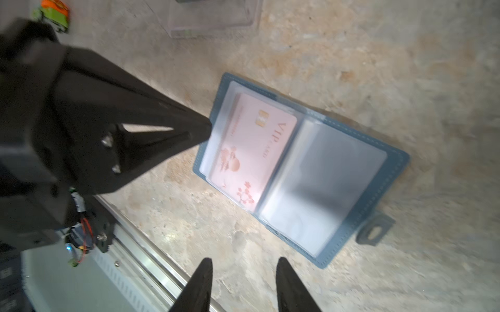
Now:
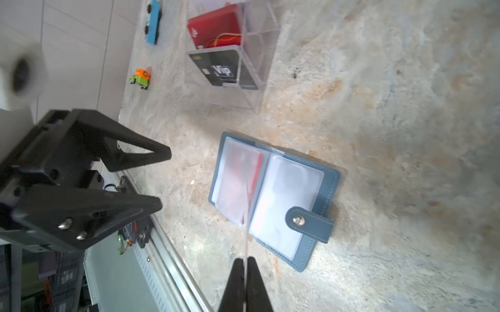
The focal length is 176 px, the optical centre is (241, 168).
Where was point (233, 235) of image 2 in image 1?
[235, 210]
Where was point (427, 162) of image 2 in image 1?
out of view
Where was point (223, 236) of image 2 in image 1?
[221, 213]
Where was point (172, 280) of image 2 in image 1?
[155, 281]
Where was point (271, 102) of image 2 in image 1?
[276, 12]
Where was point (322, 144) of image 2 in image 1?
[361, 59]
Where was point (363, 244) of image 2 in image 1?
[426, 181]
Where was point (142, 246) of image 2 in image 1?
[105, 250]
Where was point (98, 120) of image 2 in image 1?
moved
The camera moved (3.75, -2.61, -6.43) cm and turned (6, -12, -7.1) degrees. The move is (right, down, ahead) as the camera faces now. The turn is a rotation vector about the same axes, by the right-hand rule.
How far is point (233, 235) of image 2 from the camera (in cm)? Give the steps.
Match in image 1: (235, 210)
Lens distortion: small
Corrected for the turn = (235, 210) rotated by (-6, 12, 7.1) degrees = (266, 232)
Shift in x = 266 - 233 = 33 px
Pixels from centre = 266 - 241 = 25 px
Depth = (focal length · move right - pixels from centre · move ahead) / shift = (176 · 3.75 - 25 · (-6.43)) / 33 = (660 - (-160.75)) / 33 = 820.75 / 33 = 24.9 cm
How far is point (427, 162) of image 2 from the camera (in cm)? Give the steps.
Match in image 1: out of view, so can't triangulate
Estimated depth ≈ 12.9 cm
